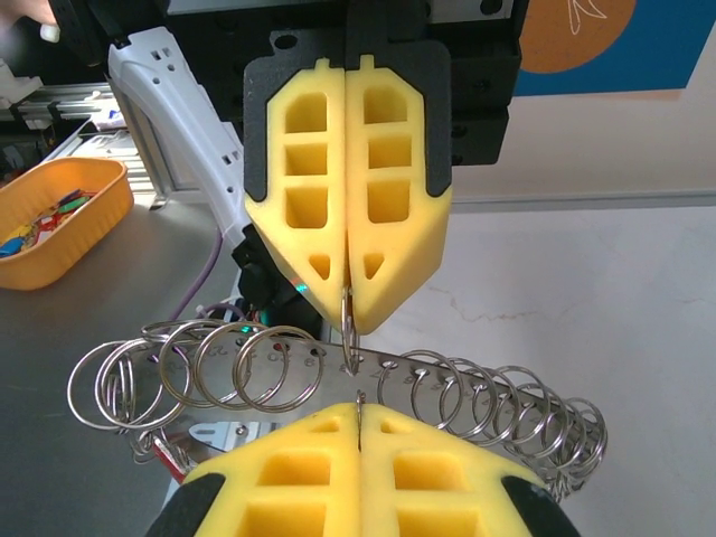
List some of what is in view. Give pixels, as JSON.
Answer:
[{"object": "thin keyring", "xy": [350, 336]}]

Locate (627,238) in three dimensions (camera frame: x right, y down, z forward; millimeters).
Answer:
(362, -40, 582)

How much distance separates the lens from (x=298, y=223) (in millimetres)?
117

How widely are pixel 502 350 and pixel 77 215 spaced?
0.555 metres

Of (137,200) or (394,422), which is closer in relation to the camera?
(394,422)

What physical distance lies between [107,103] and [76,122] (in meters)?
0.112

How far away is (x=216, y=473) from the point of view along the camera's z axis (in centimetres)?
6.4

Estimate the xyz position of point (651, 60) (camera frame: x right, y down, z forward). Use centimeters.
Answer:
(40.1, -28.1, 59.0)

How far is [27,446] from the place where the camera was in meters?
0.410

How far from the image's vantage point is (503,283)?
1.754ft

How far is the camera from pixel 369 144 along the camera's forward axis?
0.110 metres

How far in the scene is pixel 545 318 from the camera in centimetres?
49.1

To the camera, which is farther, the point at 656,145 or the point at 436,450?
the point at 656,145

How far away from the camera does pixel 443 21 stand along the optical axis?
128 millimetres

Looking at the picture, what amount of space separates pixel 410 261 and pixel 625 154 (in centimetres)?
73.5

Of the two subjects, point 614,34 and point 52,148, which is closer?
point 614,34

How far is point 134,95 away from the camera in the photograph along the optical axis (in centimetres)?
38.1

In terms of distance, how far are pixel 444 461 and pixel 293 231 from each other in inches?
2.42
